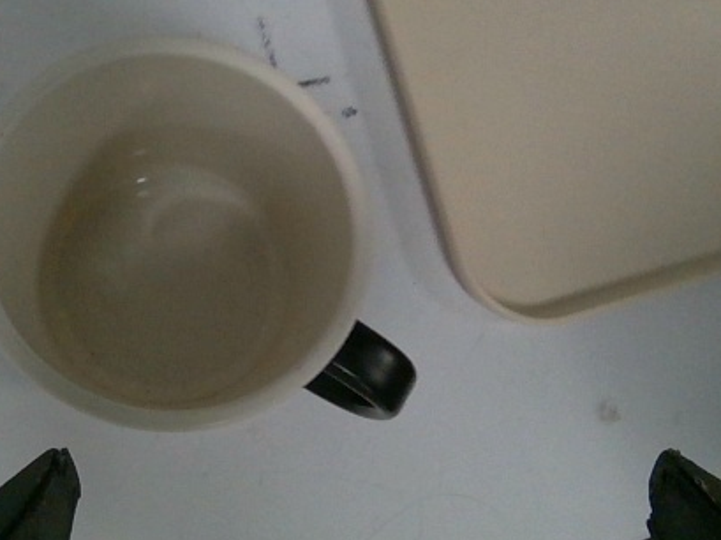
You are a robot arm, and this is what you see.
Is the mug leftward or rightward of the gripper?
Left
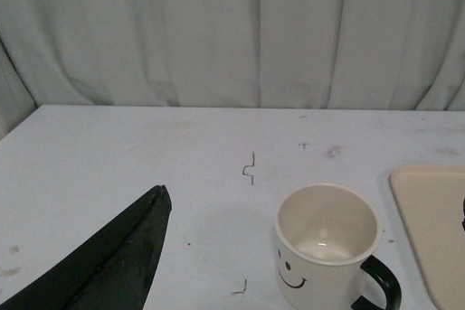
Is the mug leftward or rightward of the gripper?
Right
